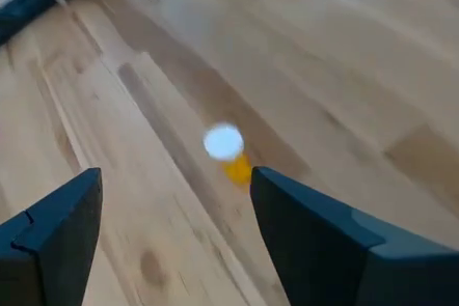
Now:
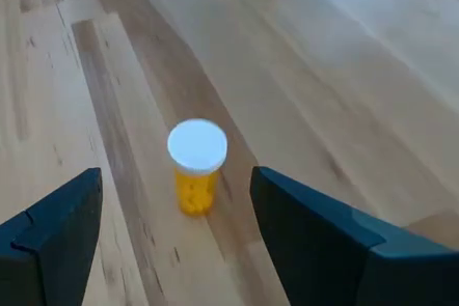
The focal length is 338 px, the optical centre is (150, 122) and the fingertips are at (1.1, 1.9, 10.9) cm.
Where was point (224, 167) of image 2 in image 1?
[254, 144]
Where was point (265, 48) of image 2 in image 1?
[263, 42]
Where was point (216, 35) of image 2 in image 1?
[223, 43]
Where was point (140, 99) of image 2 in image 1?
[184, 113]
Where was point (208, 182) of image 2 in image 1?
[244, 159]
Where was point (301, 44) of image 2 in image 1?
[290, 29]
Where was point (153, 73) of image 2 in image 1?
[186, 90]
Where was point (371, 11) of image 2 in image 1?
out of view
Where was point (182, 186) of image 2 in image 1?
[226, 169]
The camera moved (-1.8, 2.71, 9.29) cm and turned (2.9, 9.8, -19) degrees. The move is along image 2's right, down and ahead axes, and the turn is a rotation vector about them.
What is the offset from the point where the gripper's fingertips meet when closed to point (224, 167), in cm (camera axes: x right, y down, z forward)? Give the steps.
In image 1: (254, 144)
Lens distortion: small
With the camera's turn undone = (254, 144) rotated by (-2.9, -9.8, 19) degrees = (180, 182)
Parallax in x = 180 - 224 = -44 px
Pixels from centre = 180 - 150 = 30 px
Depth = (focal length * move right - pixels from centre * move ahead) / parallax = (338 * (-1.8) - 30 * 9.29) / (-44) = (-608.4 - 278.7) / (-44) = -887.1 / (-44) = 20.2 cm
Right of the camera = (x - centre x) * depth / focal length = (224 - 150) * 20.2 / 338 = 4.4 cm
Down from the camera = (y - centre y) * depth / focal length = (167 - 122) * 20.2 / 338 = 2.7 cm
From the fingertips = (right, down, depth) - fingertips = (4.4, 2.7, 20.2) - (1.1, 1.9, 10.9) = (3.3, 0.8, 9.3) cm
Would the fingertips close on that exact spot? no
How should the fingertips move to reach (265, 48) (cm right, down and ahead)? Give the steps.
In image 1: (263, 42)
Lens distortion: small
With the camera's turn undone = (263, 42) rotated by (-2.9, -9.8, 19) degrees = (218, 92)
Parallax in x = 218 - 265 = -47 px
Pixels from centre = 218 - 150 = 68 px
Depth = (focal length * move right - pixels from centre * move ahead) / parallax = (338 * (-1.8) - 68 * 9.29) / (-47) = (-608.4 - 631.72) / (-47) = -1240.12 / (-47) = 26.4 cm
Right of the camera = (x - centre x) * depth / focal length = (265 - 150) * 26.4 / 338 = 9.0 cm
Down from the camera = (y - centre y) * depth / focal length = (48 - 122) * 26.4 / 338 = -5.8 cm
From the fingertips = (right, down, depth) - fingertips = (9.0, -5.8, 26.4) - (1.1, 1.9, 10.9) = (7.9, -7.7, 15.5) cm
Would the fingertips close on that exact spot? no
